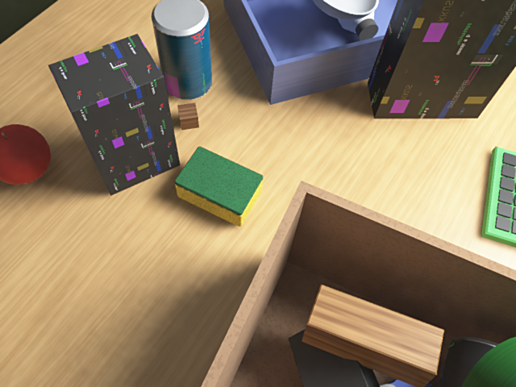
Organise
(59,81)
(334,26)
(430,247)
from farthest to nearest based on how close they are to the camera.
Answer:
1. (334,26)
2. (59,81)
3. (430,247)

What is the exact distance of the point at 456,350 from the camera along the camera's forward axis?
1.413 ft

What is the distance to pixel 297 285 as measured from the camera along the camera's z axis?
53.7cm

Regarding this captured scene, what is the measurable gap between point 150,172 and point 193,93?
128 millimetres

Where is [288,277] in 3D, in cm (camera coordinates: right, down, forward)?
(3.4, 9.4, 54.1)

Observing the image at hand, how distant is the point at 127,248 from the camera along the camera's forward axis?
551 mm

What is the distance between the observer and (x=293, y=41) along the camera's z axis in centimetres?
70.9

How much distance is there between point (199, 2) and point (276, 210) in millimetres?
261

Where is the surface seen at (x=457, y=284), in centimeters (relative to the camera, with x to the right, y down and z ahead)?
(17.3, 7.8, 42.0)

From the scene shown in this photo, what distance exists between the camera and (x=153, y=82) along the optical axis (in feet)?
1.512

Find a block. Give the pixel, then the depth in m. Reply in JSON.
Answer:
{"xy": [374, 337], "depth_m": 0.398}

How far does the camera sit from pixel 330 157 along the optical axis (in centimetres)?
62.1

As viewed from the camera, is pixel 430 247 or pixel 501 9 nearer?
pixel 430 247

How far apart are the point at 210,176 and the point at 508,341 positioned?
337mm

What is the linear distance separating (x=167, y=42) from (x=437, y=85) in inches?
12.97

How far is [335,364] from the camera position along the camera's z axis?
42.8cm

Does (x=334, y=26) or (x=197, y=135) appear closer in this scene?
(x=197, y=135)

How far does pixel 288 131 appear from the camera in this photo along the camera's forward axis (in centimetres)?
63.8
